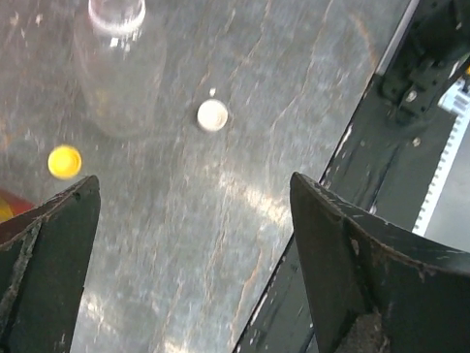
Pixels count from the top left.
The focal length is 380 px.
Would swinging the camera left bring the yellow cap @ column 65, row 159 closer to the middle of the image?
yes
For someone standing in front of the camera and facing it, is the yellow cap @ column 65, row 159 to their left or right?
right
